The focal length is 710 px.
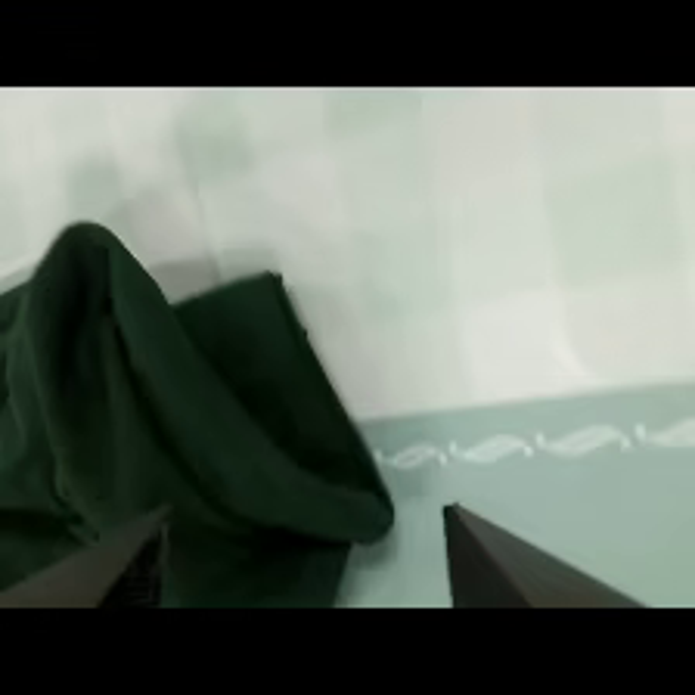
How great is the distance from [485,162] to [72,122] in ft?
0.720

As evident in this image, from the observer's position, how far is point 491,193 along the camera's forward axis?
0.265m

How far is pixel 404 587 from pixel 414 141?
19.0 cm

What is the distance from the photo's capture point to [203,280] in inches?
13.70

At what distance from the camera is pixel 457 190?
0.271 m

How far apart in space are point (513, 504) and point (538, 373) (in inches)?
2.12

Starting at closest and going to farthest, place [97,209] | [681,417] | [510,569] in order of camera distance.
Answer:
1. [510,569]
2. [681,417]
3. [97,209]

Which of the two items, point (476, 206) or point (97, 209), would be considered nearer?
point (476, 206)

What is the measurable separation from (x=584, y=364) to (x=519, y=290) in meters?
0.036

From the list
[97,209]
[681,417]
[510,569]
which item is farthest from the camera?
[97,209]

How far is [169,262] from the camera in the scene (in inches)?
14.10

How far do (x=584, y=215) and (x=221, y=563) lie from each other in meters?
0.195

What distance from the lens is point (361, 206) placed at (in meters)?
0.294

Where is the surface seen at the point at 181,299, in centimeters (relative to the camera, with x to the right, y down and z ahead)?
(-6.0, -4.4, 35.8)

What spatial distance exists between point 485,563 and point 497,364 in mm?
126

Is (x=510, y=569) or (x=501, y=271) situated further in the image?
(x=501, y=271)

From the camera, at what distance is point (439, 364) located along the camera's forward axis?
29.0 cm

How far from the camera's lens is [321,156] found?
0.979 ft

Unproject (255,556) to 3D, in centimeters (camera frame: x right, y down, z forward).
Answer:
(-2.0, 7.3, 30.5)

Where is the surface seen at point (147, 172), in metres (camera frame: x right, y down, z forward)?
(-0.076, -0.106, 0.350)

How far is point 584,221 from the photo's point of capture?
25.0 cm

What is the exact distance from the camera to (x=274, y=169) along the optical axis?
1.024ft

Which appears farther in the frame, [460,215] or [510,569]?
[460,215]
